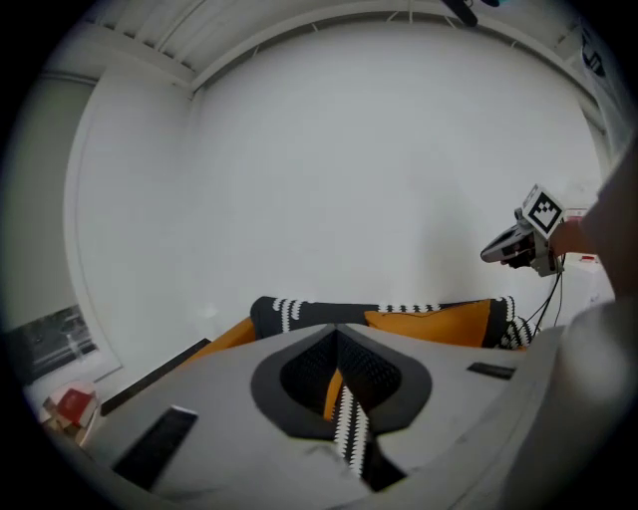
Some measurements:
Guess how far the surface at (222,262) is from the lens. Report lengths in cm. Round it. Just the number.
96
Determine whether the surface at (322,158) or the surface at (245,238) is closer to the camera.
surface at (322,158)
Could you estimate how far the sofa at (300,311) is from the camera (cm)? Round it. Just the number.
79
The surface at (413,174) and the surface at (229,252): which one is nearer to the camera?
surface at (413,174)
